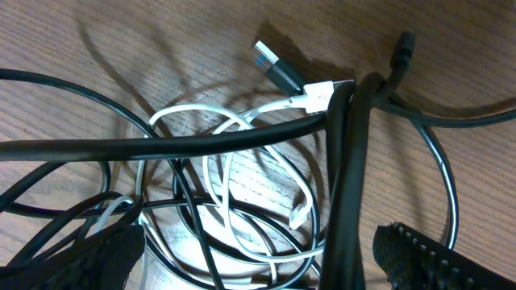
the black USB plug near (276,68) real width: 0.011 m
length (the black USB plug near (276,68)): 0.033 m
